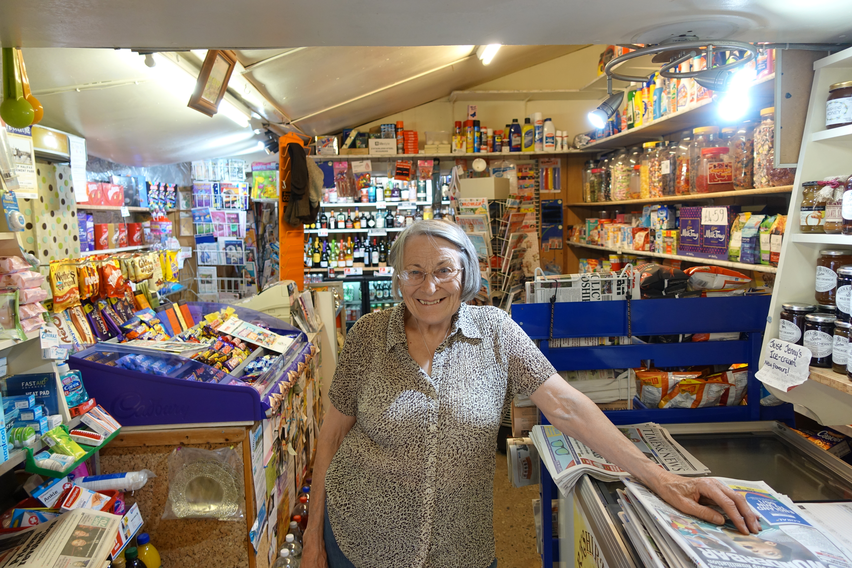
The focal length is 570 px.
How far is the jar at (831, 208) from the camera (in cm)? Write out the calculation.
Opposite edges: (833, 176), (827, 233)
Real size ≈ 12.8 cm
Size in the image = √((833 − 827)² + (233 − 176)²) = 57 px
Depth = focal length × real size / size in the image = 570 × 12.8 / 57 = 128.0 cm
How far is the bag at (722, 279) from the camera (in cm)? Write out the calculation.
Opposite edges: (688, 280), (751, 278)
Real size ≈ 24.2 cm
Size in the image = √((751 − 688)² + (280 − 278)²) = 63 px
Depth = focal length × real size / size in the image = 570 × 24.2 / 63 = 219.0 cm
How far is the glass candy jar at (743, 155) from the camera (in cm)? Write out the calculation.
Opposite edges: (742, 123), (741, 189)
Real size ≈ 24.2 cm
Size in the image = √((742 − 741)² + (189 − 123)²) = 66 px
Depth = focal length × real size / size in the image = 570 × 24.2 / 66 = 209.0 cm
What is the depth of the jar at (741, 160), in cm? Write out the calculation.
Opposite edges: (743, 122), (742, 189)
Real size ≈ 24.5 cm
Size in the image = √((743 − 742)² + (189 − 122)²) = 67 px
Depth = focal length × real size / size in the image = 570 × 24.5 / 67 = 208.4 cm
